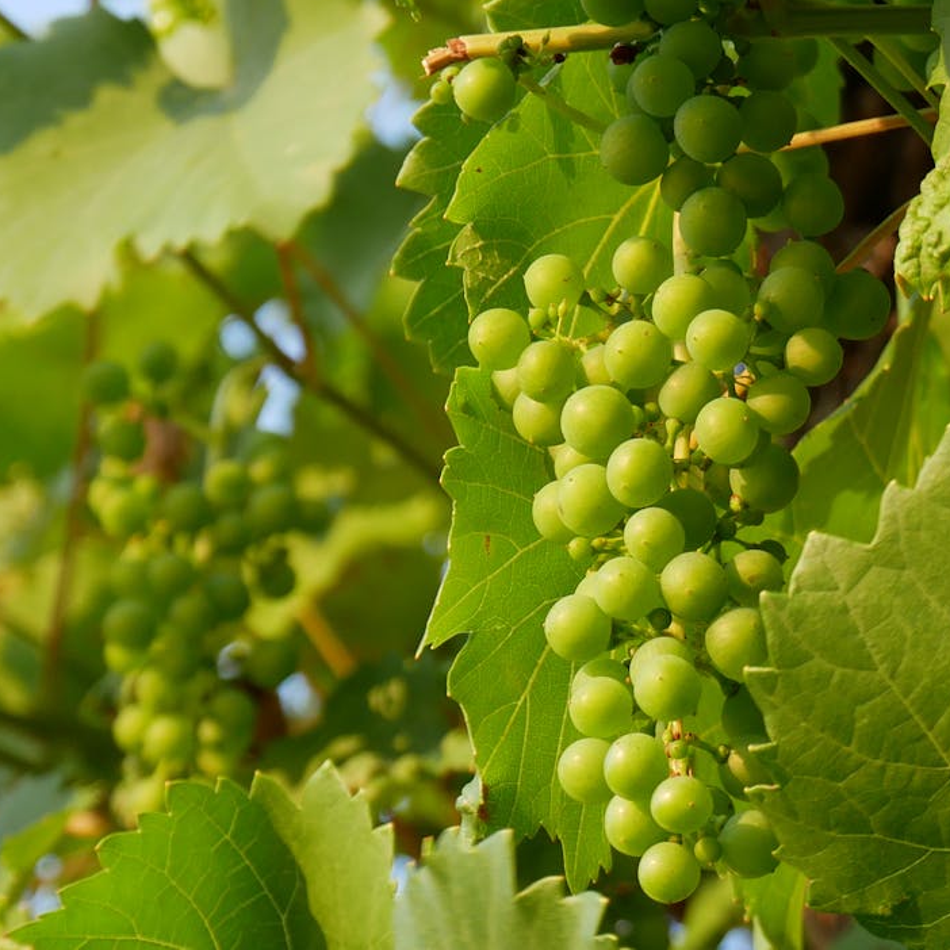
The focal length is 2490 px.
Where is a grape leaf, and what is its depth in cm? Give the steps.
Position in the image: (509, 628)
Endpoints: (464, 368), (574, 888)
Apparent size = sqrt((574 - 464)**2 + (888 - 368)**2) = 532 px
True size ~ 11.0 cm
Depth = focal length * true size / apparent size = 2490 * 11.0 / 532 = 51.5 cm
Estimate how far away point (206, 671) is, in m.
0.763
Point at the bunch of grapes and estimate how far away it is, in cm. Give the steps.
Position in the image: (669, 518)
Endpoints: (658, 897), (669, 248)
Apparent size = sqrt((669 - 658)**2 + (897 - 248)**2) = 649 px
True size ~ 12.6 cm
Depth = focal length * true size / apparent size = 2490 * 12.6 / 649 = 48.3 cm
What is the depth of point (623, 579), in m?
0.471
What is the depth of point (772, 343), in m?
0.490
